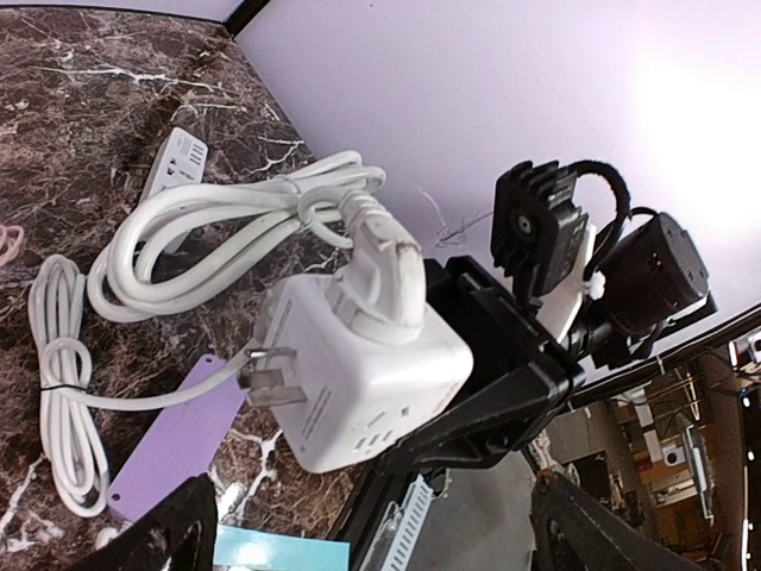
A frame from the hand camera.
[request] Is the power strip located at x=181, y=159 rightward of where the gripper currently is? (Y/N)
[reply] N.
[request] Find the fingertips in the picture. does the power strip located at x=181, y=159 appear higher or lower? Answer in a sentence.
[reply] The power strip located at x=181, y=159 is higher in the picture.
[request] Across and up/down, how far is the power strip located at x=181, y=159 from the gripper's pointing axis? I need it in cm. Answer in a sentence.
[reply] In the tool frame, pointing the fingers straight at the power strip located at x=181, y=159 calls for a shift of 20.1 centimeters left and 5.3 centimeters up.
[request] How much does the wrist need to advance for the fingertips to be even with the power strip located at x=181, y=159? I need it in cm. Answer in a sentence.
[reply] Depth-wise, along the approach, the power strip located at x=181, y=159 lies in front of the fingers by 33.8 centimeters.
